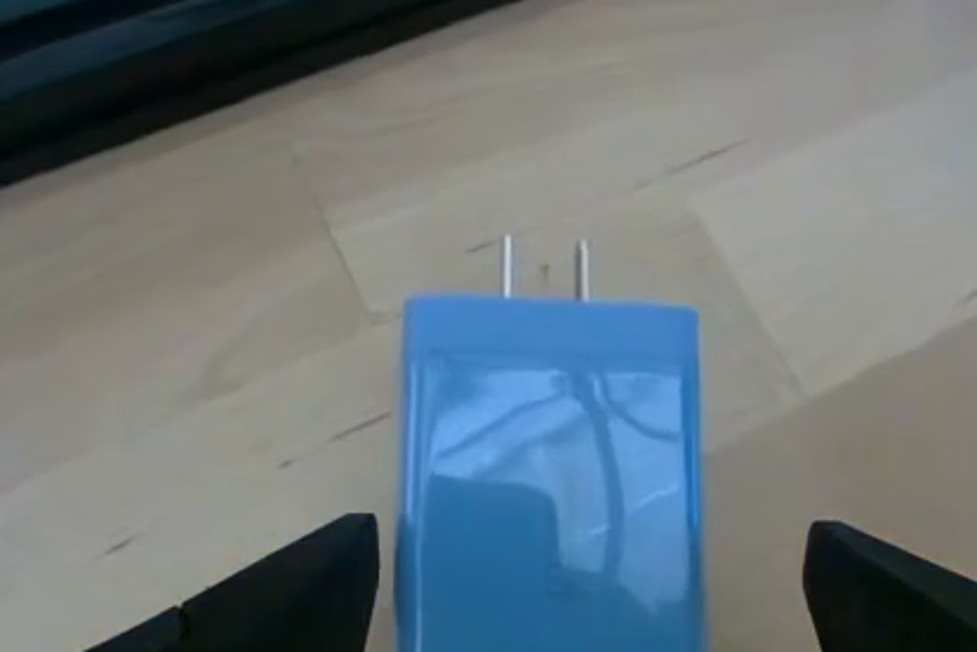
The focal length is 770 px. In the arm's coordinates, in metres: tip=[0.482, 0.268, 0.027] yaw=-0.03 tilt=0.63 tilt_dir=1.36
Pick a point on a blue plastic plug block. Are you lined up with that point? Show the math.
Blue plastic plug block: pixel (554, 486)
Spot straight below the gripper: (588, 550)
Error right in the image ≈ -0.006 m
Error up in the image ≈ 0.009 m
Image right, in the arm's axes = (cos(yaw), sin(yaw)) = (cos(-0.03), sin(-0.03)) = (1.000, -0.030)
Image up, in the arm's axes = (-sin(yaw), cos(yaw)) = (0.030, 1.000)
Move = error right · image right + error up · image up = -0.006 · (1.000, -0.030) + 0.009 · (0.030, 1.000) = (-0.006, 0.009) m
Target = tip + move = (0.482, 0.268) + (-0.006, 0.009) = (0.476, 0.277) m
Distance to move = √((-0.006)² + 0.009²) = 0.011 m
Lined up (within 0.02 m)? 0.011 < 0.02, so yes
